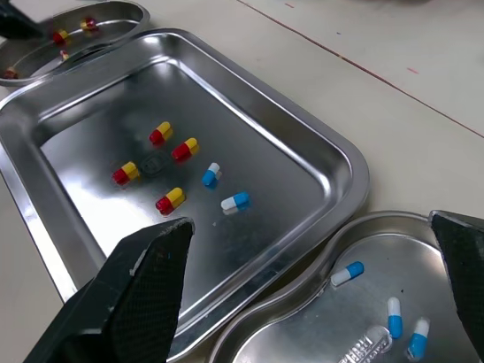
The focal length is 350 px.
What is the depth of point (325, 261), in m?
0.206
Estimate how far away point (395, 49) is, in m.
0.348
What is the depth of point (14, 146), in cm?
29.2
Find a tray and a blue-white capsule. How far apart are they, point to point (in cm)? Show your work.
Tray: at (68, 129), depth ≈ 32.0 cm
Blue-white capsule: at (395, 311), depth ≈ 19.9 cm
Offset across the image ≈ 29.7 cm
Depth offset = 32.0 - 19.9 = 12.1 cm
Straight-line distance = √(offset across the image² + depth offset²) = √(29.7² + 12.1²) = 32.1 cm
